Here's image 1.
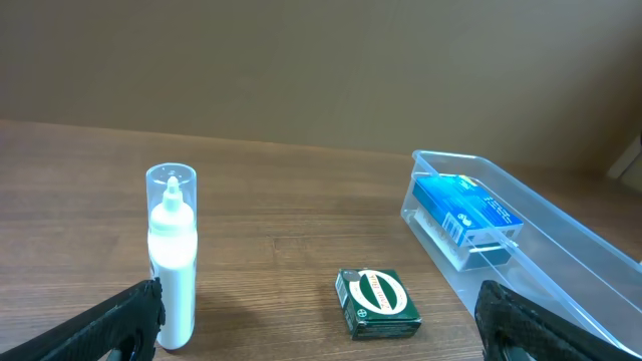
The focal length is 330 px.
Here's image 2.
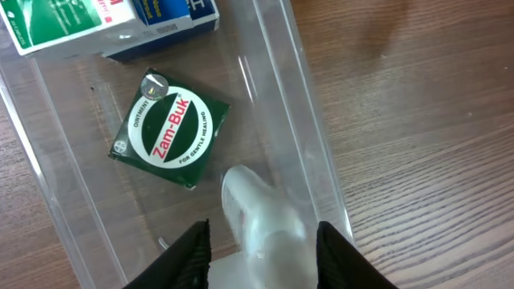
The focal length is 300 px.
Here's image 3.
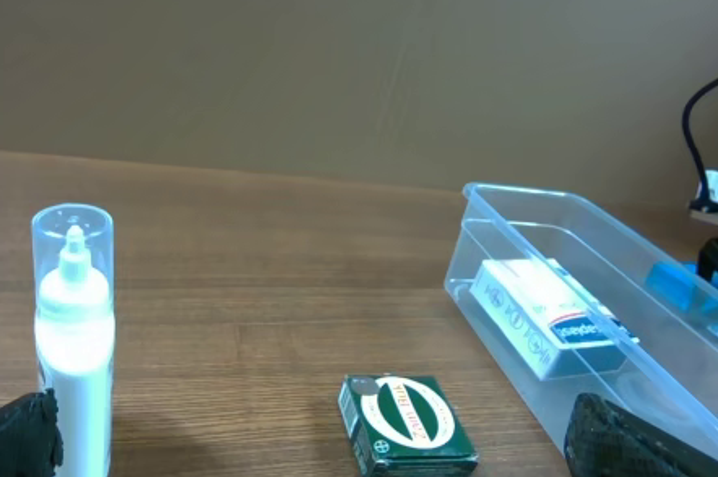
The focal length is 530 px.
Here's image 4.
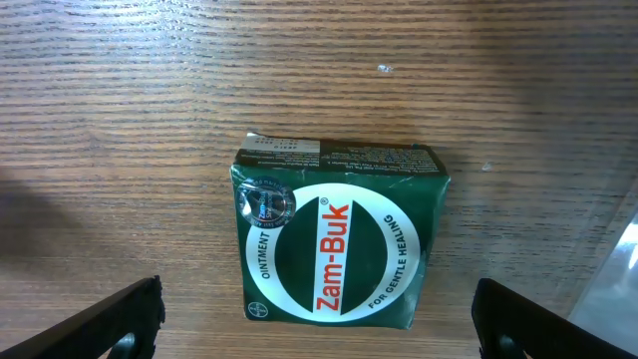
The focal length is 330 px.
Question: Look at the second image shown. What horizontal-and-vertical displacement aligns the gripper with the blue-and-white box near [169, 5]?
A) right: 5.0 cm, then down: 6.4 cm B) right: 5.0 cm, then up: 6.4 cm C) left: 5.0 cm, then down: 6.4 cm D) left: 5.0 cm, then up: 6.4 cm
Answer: D

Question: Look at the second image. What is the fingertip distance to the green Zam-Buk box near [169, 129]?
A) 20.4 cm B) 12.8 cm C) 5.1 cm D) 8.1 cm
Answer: B

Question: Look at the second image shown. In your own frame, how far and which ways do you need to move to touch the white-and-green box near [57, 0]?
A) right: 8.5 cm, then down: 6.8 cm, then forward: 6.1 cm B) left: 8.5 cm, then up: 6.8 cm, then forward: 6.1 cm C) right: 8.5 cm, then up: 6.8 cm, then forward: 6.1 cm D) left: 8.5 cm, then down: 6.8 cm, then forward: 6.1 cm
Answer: B

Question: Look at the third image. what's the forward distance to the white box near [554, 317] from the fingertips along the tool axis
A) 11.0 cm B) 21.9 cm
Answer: B

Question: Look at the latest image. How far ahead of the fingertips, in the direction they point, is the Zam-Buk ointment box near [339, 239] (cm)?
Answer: 1.1 cm

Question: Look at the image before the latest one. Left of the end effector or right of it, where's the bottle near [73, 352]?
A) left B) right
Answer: A

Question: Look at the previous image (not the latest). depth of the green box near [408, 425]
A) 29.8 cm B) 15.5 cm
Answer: A

